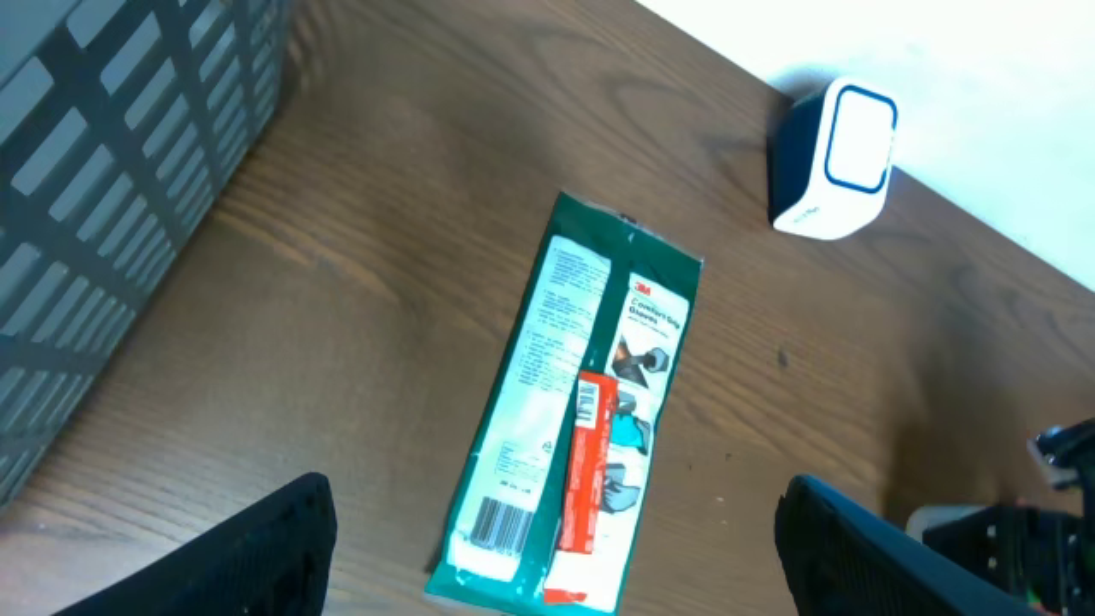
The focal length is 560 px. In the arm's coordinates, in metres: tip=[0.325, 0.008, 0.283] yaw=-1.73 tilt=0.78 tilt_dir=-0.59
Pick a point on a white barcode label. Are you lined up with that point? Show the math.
White barcode label: at (503, 521)
Going straight down, the gripper lands at: (375, 458)
Gap right in the image ≈ 0.083 m
Gap up in the image ≈ -0.039 m
Image right, in the arm's axes = (cos(yaw), sin(yaw)) = (cos(-1.73), sin(-1.73)) = (-0.159, -0.987)
Image up, in the arm's axes = (-sin(yaw), cos(yaw)) = (0.987, -0.159)
Move = gap right · image right + gap up · image up = 0.083 · (-0.159, -0.987) + (-0.039) · (0.987, -0.159) = (-0.052, -0.076) m
Target = tip + move = (0.325, 0.008) + (-0.052, -0.076) = (0.273, -0.068) m
Length of the move = √((-0.052)² + (-0.076)²) = 0.092 m
Lined up (within 0.02 m)? 0.092 ≥ 0.02, so no
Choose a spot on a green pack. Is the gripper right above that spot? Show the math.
Green pack: at (613, 283)
Going straight down, the gripper lands at: (375, 458)
Gap right in the image ≈ 0.166 m
Gap up in the image ≈ 0.134 m
Image right, in the arm's axes = (cos(yaw), sin(yaw)) = (cos(-1.73), sin(-1.73)) = (-0.159, -0.987)
Image up, in the arm's axes = (-sin(yaw), cos(yaw)) = (0.987, -0.159)
Move = gap right · image right + gap up · image up = 0.166 · (-0.159, -0.987) + 0.134 · (0.987, -0.159) = (0.106, -0.185) m
Target = tip + move = (0.325, 0.008) + (0.106, -0.185) = (0.431, -0.177) m
Length of the move = √(0.106² + (-0.185)²) = 0.213 m
Lined up (within 0.02 m)? 0.213 ≥ 0.02, so no
